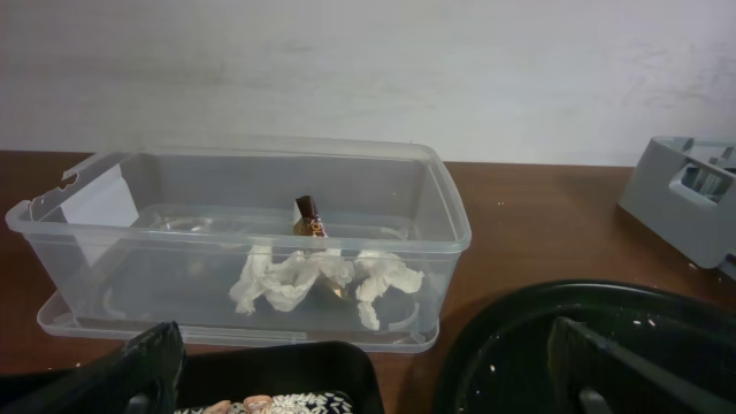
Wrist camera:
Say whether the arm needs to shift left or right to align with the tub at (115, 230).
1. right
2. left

2. left

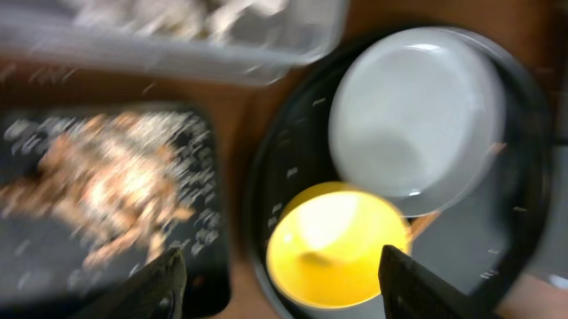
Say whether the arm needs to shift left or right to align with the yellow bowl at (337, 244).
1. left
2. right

2. right

